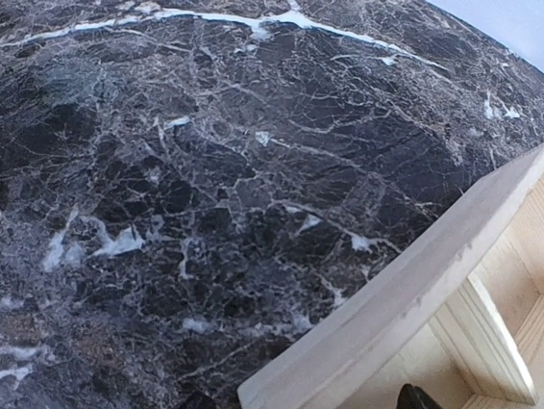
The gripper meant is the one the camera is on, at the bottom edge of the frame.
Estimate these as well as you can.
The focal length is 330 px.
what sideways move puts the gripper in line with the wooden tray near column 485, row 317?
right by 6.1 cm
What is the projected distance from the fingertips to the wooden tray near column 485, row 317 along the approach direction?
approximately 1.5 cm
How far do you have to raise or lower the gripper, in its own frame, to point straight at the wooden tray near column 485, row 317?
up by 1.9 cm
